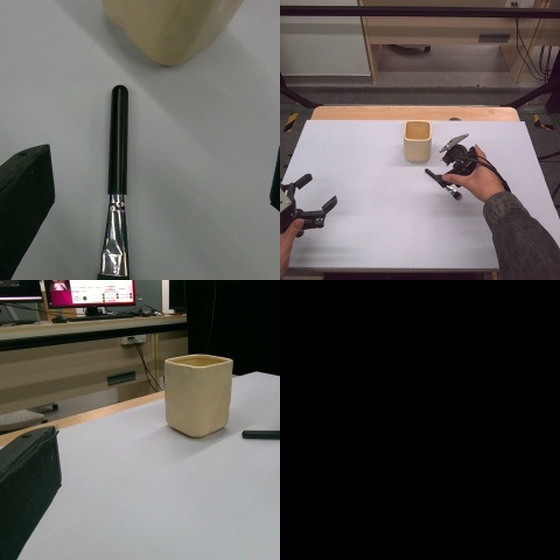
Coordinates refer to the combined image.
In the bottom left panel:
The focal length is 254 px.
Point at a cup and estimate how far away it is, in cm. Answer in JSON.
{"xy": [198, 394], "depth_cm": 34.6}
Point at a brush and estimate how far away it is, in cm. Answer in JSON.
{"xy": [272, 434], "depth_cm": 36.8}
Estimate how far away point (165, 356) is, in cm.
180.2
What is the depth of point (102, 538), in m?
0.224
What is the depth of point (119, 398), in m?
2.280
